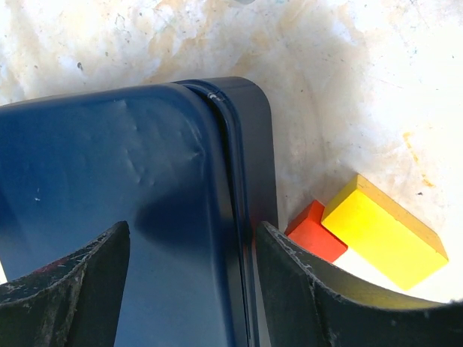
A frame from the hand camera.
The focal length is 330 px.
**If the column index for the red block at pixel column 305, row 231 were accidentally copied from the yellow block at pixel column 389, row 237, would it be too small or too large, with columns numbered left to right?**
too large

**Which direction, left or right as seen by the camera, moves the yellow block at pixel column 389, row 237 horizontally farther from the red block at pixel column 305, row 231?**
right

